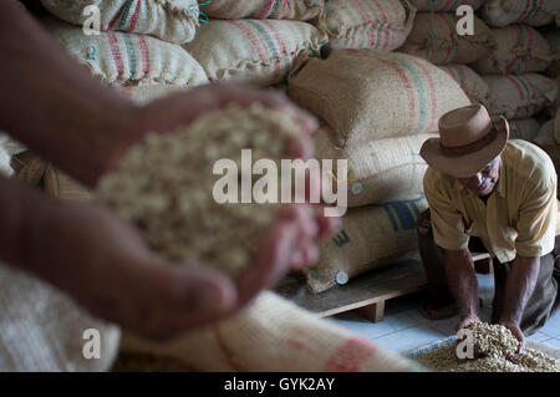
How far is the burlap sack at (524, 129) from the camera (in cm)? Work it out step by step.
Edges: (509, 124), (541, 124)
True span ~ 18.2 cm
Span in the image = 541 - 509 = 32 px
Focal length ~ 530 px
Depth = focal length * true span / span in the image = 530 * 18.2 / 32 = 301.4 cm
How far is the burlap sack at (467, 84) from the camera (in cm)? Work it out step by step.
Edges: (449, 64), (484, 104)
True span ~ 26.8 cm
Span in the image = sqrt((484 - 449)**2 + (104 - 64)**2) = 53 px
Depth = focal length * true span / span in the image = 530 * 26.8 / 53 = 268.0 cm
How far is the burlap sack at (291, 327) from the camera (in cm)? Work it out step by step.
Edges: (121, 349), (385, 349)
True span ~ 34.6 cm
Span in the image = 385 - 121 = 264 px
Depth = focal length * true span / span in the image = 530 * 34.6 / 264 = 69.5 cm
